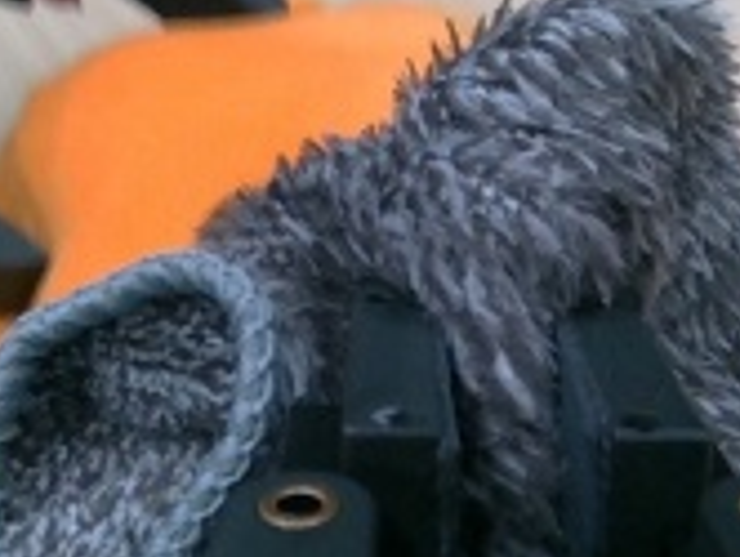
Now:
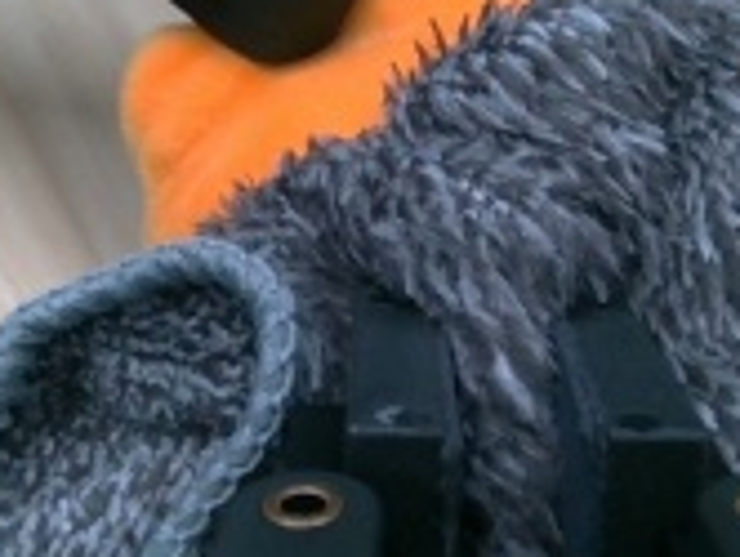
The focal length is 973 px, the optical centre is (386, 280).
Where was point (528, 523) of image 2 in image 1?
moved
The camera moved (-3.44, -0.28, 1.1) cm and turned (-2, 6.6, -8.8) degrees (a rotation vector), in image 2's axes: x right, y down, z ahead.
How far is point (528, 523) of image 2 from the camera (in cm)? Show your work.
Same point in image 1: it moved, so can't triangulate
Depth by eye ≈ 8.3 cm
